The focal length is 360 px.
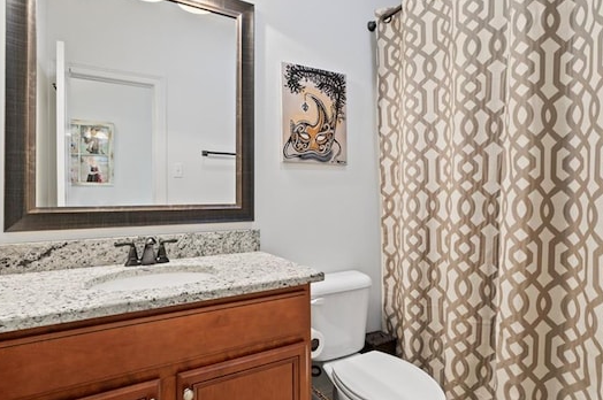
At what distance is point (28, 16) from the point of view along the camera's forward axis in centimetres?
122

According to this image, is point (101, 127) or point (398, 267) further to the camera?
point (398, 267)

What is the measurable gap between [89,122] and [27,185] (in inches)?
12.2

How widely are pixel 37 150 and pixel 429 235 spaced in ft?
5.46

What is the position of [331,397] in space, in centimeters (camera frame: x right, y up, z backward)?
(14, -90, -162)

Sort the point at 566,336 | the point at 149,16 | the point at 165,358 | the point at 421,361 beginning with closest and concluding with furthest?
the point at 165,358, the point at 566,336, the point at 149,16, the point at 421,361

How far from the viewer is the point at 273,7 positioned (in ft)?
5.61

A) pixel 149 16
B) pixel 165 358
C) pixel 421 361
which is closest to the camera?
pixel 165 358

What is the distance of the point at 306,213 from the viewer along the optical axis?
5.93ft

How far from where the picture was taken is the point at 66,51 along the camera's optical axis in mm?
1312

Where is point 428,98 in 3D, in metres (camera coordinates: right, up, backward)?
(0.61, 0.49, -1.72)

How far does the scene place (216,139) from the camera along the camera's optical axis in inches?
62.6

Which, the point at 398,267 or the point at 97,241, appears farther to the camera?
the point at 398,267

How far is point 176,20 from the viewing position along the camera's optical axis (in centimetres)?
151

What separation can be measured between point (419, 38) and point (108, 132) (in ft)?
4.81

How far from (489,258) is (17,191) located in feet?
5.85

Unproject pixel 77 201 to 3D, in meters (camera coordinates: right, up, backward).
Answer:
(-0.83, -0.01, -1.31)

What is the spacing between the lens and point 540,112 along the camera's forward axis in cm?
126

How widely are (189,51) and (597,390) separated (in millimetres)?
1921

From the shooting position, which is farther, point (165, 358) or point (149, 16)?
point (149, 16)

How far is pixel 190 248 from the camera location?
1471 millimetres

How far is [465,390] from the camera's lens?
154cm

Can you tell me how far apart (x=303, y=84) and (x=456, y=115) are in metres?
0.73
